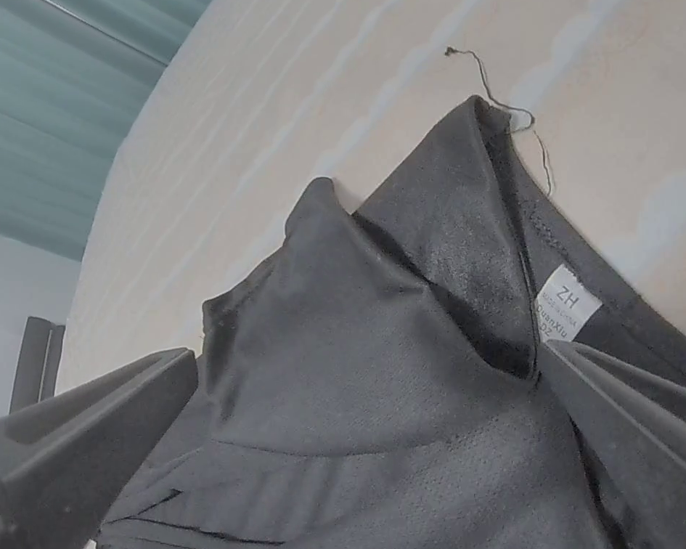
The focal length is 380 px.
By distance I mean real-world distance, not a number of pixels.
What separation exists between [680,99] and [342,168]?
0.173 m

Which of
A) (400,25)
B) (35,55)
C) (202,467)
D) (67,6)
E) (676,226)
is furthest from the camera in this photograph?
(35,55)

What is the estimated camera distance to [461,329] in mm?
133

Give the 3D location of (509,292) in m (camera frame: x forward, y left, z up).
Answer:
(0.122, -0.056, -0.008)

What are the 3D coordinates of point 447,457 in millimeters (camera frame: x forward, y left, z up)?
(126, -34, -64)

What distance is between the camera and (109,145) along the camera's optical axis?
1.686 m

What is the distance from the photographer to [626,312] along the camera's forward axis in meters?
0.099

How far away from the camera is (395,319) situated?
152 mm

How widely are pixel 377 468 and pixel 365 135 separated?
0.550ft

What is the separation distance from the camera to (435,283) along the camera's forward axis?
14.4 centimetres

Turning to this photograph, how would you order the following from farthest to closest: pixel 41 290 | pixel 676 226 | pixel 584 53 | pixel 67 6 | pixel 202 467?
pixel 41 290
pixel 67 6
pixel 202 467
pixel 584 53
pixel 676 226

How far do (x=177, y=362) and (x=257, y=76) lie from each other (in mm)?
369

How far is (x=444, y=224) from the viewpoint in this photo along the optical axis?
0.469 feet

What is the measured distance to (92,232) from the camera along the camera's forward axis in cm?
112.4

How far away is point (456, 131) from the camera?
0.138 meters

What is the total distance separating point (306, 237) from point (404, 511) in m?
0.132

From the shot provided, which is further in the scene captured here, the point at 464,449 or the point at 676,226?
the point at 464,449

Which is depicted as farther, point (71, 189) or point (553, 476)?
point (71, 189)

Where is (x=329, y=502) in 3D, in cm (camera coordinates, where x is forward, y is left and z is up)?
(15.8, 0.6, -9.9)

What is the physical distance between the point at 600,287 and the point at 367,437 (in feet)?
0.327

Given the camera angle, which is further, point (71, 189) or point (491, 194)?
point (71, 189)

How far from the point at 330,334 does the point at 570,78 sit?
6.02 inches

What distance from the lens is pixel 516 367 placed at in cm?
11.7
